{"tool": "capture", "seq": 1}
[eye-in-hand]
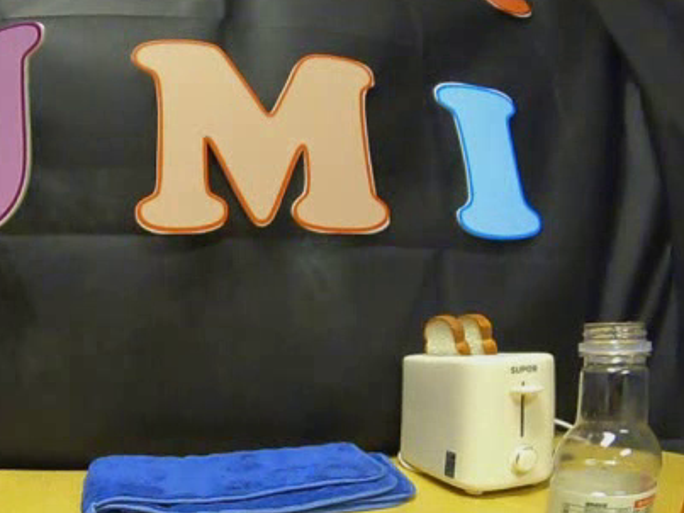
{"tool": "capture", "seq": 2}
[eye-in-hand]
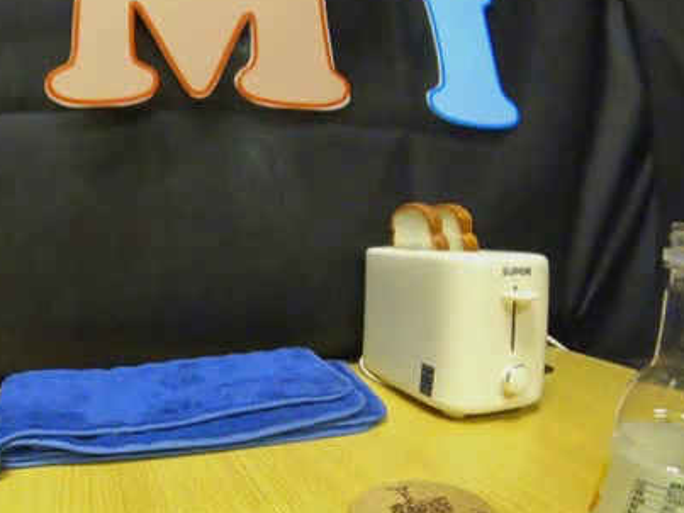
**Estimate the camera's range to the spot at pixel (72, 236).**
approx. 0.510 metres

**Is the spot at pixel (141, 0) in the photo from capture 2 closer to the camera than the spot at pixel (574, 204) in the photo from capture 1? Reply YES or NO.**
YES

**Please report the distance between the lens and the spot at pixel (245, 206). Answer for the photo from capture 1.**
approx. 0.694 metres

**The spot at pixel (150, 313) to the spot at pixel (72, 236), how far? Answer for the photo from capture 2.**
approx. 0.127 metres

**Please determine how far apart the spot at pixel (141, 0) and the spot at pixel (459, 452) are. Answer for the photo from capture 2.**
approx. 0.589 metres

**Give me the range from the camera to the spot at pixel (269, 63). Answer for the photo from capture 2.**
approx. 0.593 metres

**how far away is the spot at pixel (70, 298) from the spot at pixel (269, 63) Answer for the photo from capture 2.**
approx. 0.375 metres

